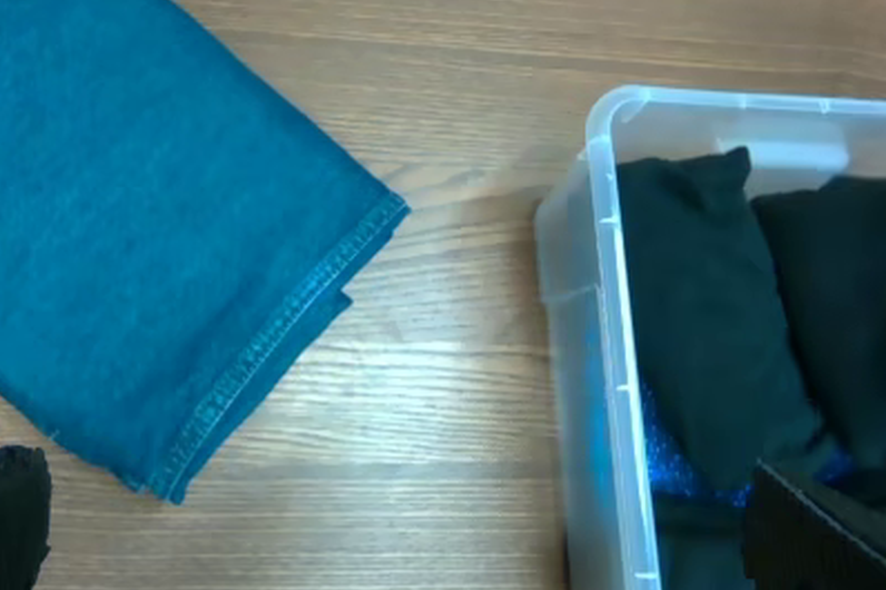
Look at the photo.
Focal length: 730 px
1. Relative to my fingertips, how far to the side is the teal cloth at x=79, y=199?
Left: 0.172 meters
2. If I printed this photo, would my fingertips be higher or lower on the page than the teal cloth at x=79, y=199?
Lower
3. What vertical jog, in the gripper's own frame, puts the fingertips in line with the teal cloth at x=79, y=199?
Down: 0.084 meters
